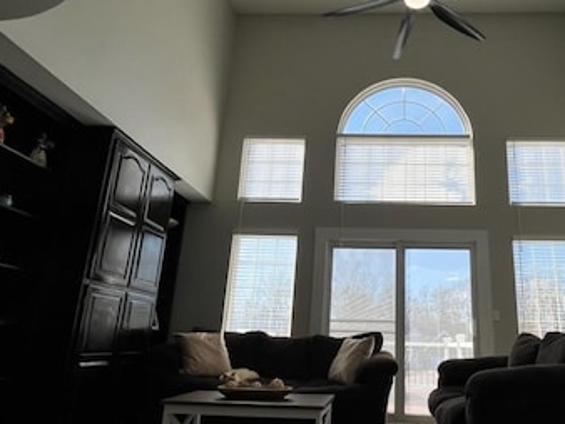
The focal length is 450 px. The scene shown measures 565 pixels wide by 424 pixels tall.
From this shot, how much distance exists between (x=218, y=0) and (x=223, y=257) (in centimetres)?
299

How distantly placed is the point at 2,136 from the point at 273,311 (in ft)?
9.03

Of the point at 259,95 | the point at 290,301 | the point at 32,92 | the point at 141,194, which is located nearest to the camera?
the point at 32,92

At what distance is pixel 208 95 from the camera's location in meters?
5.16

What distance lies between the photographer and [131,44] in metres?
3.71

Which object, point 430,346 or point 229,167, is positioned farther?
point 229,167

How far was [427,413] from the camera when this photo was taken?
13.5ft

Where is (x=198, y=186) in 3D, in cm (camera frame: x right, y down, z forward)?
(-81, -26, 493)

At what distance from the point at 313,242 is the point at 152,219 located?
162cm

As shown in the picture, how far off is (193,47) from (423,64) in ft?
8.59

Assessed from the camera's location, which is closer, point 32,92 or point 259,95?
point 32,92

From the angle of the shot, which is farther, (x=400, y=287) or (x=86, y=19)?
(x=400, y=287)

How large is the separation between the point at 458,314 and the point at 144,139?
3.37 meters

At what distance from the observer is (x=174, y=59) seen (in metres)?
4.42

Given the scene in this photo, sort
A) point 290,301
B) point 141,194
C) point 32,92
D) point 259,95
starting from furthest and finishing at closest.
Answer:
point 259,95
point 290,301
point 141,194
point 32,92

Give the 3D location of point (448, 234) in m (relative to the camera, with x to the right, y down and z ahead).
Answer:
(1.81, 0.24, 4.55)

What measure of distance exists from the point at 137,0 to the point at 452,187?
135 inches

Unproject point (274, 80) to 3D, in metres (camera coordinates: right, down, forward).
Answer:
(-0.03, -1.59, 5.64)

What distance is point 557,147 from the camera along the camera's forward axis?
464cm

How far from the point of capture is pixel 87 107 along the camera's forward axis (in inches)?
130

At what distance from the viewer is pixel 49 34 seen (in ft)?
9.40

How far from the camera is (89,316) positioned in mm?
3335

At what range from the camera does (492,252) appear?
439 centimetres
